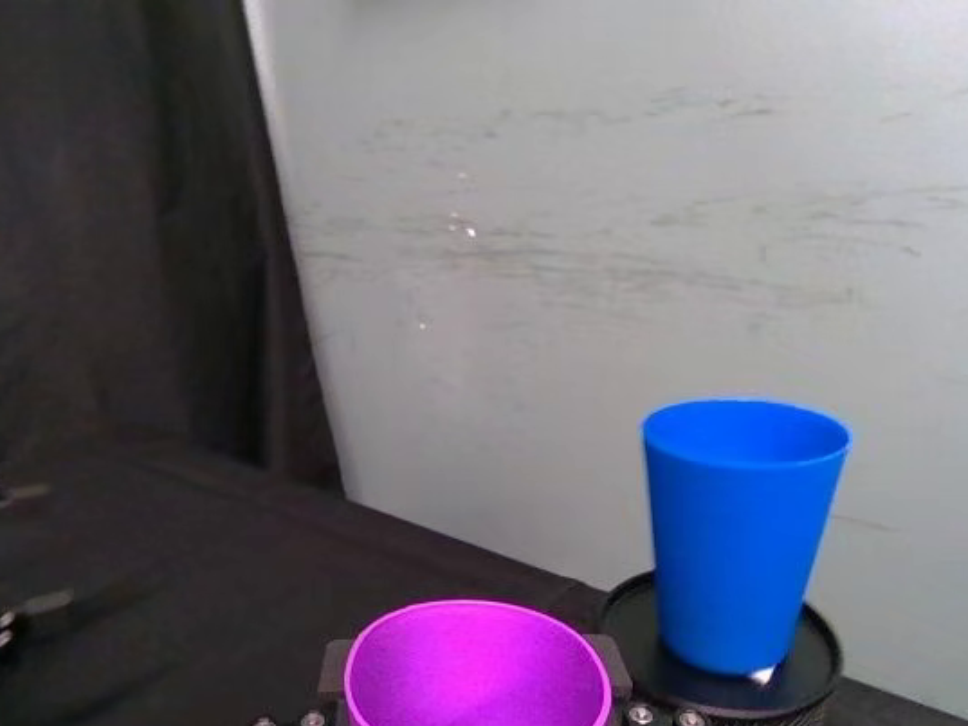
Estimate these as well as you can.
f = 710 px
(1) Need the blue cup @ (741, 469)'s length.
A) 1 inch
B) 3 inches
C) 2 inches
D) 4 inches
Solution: D
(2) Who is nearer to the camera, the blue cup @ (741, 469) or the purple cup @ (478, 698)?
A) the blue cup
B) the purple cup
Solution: B
